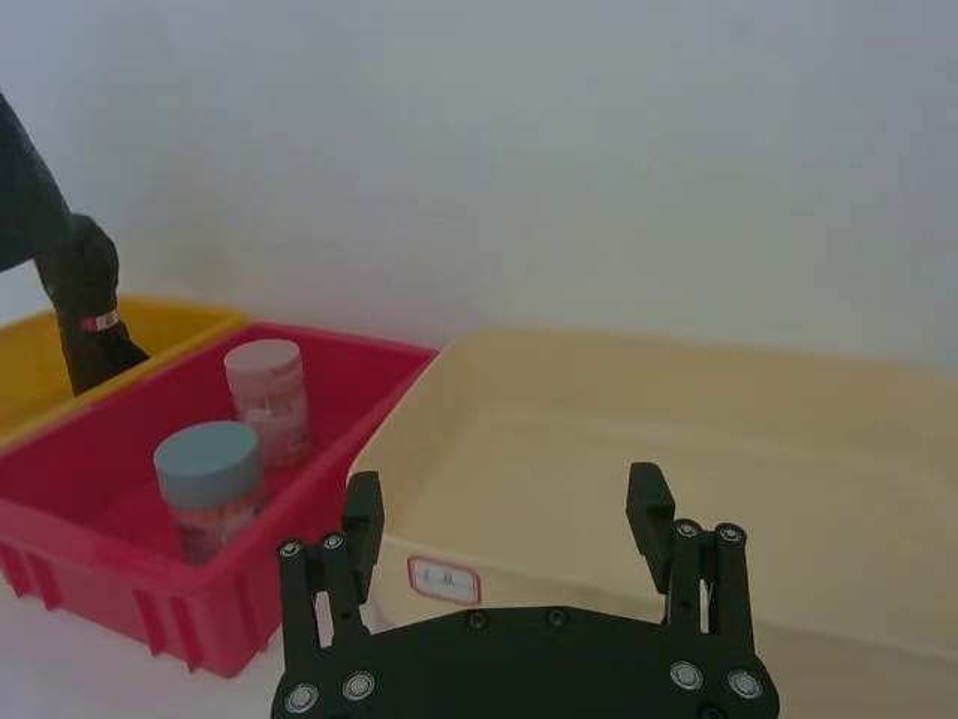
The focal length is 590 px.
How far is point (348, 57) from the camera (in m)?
0.414
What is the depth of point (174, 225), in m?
0.515
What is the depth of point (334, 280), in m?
0.495
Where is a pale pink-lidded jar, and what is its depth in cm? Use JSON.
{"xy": [264, 367], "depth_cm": 37.8}
